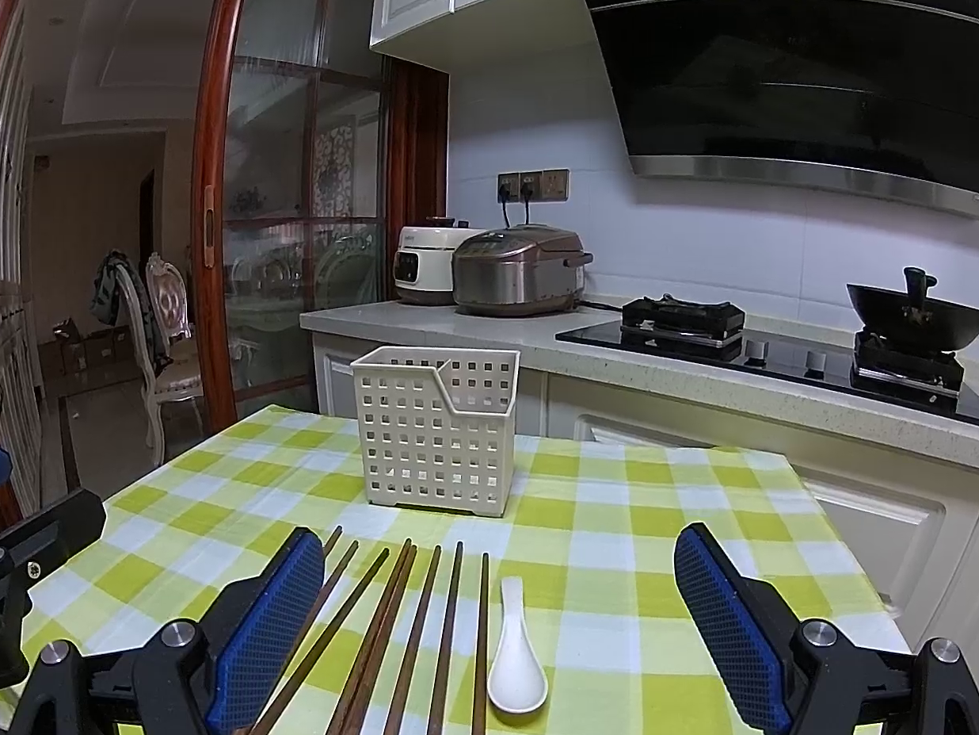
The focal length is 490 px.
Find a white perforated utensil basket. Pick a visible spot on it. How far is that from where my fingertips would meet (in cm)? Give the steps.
Where the fingertips would meet: at (504, 539), depth: about 12.9 cm
White perforated utensil basket: at (432, 411), depth: about 43.9 cm
Forward = object depth - fingertip depth = 43.9 - 12.9 = 31.0 cm
Right of the fingertips: about -6.2 cm
Down from the fingertips: about -3.0 cm
Straight-line distance = sqrt(forward^2 + right^2 + down^2) = sqrt(31.0^2 + (-6.2)^2 + (-3.0)^2) = 31.8 cm
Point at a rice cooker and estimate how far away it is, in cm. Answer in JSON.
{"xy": [424, 260], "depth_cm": 128.9}
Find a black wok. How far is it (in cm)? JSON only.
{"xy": [908, 317], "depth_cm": 57.1}
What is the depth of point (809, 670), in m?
0.06
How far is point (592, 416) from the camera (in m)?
0.79
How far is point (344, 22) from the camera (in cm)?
121.1
